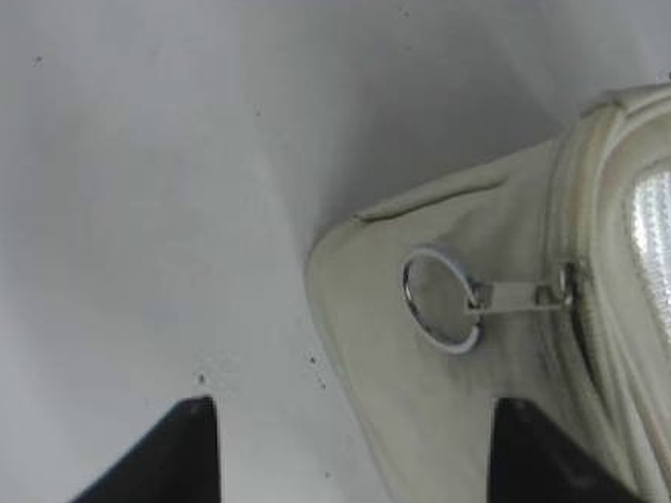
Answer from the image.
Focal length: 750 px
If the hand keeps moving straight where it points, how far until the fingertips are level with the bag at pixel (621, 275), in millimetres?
About 57 mm
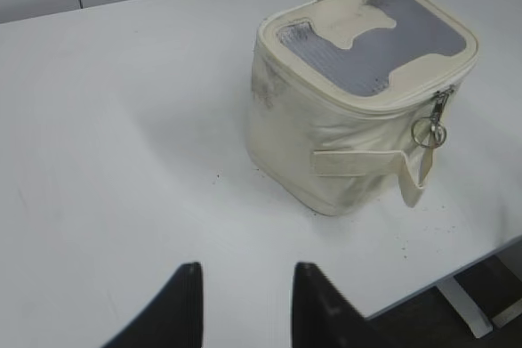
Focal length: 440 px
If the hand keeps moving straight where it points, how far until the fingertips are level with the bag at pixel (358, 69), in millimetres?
About 260 mm
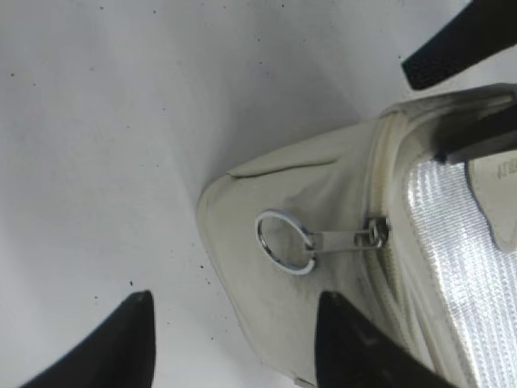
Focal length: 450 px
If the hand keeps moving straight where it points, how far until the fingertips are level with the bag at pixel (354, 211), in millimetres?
About 46 mm
